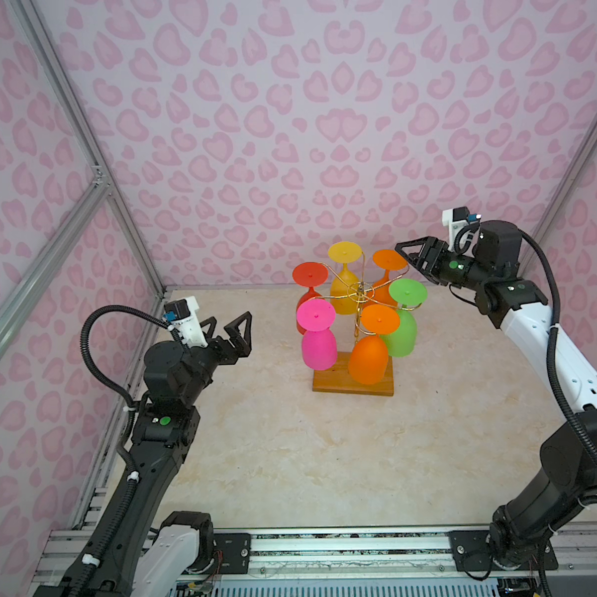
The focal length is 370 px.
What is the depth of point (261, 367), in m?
1.033
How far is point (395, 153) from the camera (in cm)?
93.6
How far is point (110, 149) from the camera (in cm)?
91.2
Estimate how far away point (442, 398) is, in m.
0.977
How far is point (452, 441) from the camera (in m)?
0.902
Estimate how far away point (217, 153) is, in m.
0.933
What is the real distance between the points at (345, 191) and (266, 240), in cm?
27.8
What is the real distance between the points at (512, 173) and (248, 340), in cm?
81.6
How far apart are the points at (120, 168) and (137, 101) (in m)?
0.181
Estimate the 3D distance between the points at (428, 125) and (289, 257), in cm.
52.8
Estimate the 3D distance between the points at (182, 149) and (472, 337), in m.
0.940
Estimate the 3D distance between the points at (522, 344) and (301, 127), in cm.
69.0
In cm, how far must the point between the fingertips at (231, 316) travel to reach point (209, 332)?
5.8
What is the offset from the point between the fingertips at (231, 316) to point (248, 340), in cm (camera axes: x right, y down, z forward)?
4.3, 4.4, -5.5
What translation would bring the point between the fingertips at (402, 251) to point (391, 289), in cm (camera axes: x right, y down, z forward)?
-3.0, 8.3, -3.5
